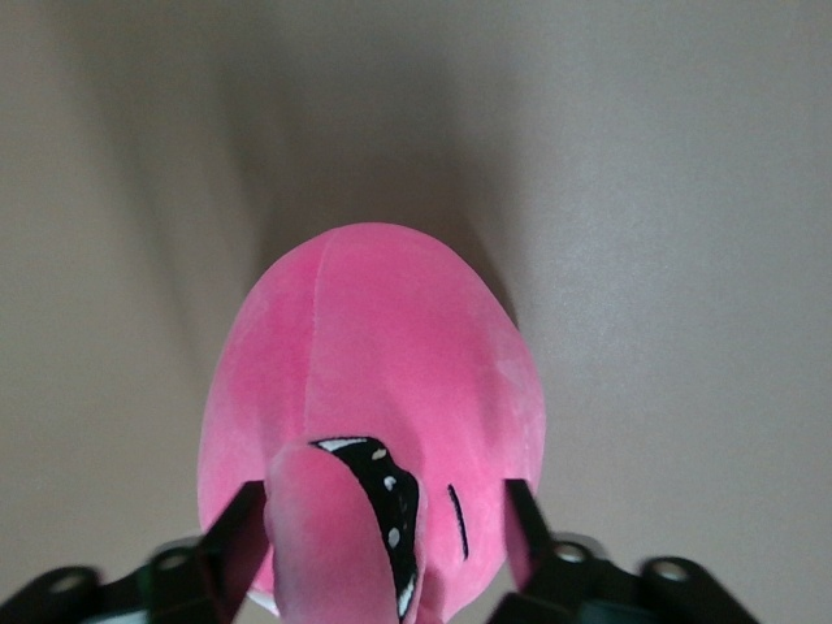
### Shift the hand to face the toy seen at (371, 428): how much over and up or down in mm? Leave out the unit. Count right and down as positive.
[-4, -26]

